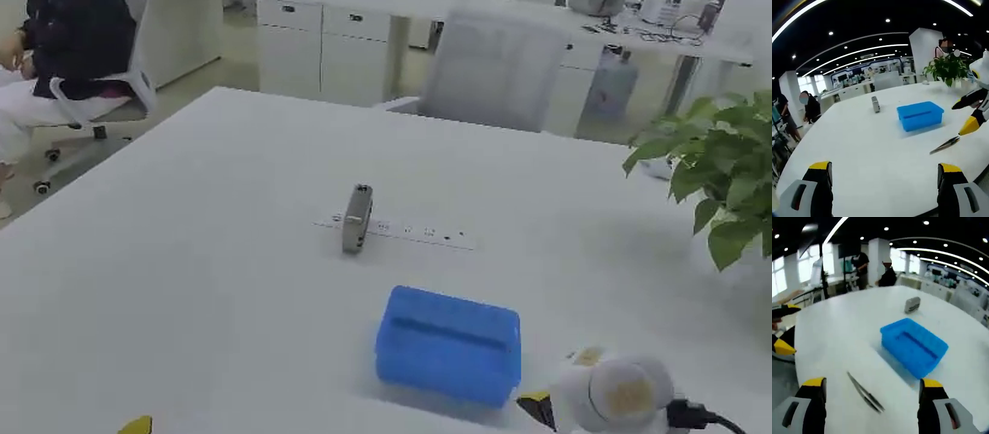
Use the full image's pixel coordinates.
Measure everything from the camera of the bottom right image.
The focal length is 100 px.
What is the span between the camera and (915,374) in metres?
0.19

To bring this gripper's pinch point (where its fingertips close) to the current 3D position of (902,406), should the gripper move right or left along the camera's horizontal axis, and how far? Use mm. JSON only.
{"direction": "right", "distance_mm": 56}

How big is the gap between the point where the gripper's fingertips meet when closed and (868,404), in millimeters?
89

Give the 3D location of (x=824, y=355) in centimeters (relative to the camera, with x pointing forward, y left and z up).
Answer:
(23.4, 16.1, -8.7)

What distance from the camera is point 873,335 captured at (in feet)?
1.06

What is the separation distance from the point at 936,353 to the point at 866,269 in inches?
99.41

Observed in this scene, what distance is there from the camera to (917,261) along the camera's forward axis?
4.23 m

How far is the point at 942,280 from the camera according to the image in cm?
369.5

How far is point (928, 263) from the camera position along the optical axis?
4.05 meters

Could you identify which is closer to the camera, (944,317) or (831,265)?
(944,317)

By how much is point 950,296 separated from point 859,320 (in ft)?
8.30

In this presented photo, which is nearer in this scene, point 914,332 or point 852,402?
point 852,402

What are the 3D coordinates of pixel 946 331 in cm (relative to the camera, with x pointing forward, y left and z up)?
(36.3, -30.2, -2.0)

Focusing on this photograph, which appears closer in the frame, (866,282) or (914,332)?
(914,332)

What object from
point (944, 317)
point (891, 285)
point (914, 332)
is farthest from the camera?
point (891, 285)

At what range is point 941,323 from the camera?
1.352 feet

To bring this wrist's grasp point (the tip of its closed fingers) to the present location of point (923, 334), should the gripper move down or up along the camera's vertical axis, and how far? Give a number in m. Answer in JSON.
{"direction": "up", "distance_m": 0.044}

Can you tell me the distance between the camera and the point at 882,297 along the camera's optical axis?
0.67 m

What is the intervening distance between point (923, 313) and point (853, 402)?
502 millimetres

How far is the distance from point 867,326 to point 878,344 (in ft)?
0.34

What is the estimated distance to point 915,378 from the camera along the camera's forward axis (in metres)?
0.19

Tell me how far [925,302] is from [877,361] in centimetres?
61.2

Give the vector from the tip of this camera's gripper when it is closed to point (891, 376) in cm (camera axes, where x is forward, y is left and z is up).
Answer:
(7.9, -3.5, -4.8)

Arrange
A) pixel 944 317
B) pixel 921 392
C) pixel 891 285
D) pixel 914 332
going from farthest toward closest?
1. pixel 891 285
2. pixel 944 317
3. pixel 914 332
4. pixel 921 392

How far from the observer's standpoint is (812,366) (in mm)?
195

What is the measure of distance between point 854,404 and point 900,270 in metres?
5.40

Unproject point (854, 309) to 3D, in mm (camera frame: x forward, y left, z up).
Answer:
(492, 139, 87)
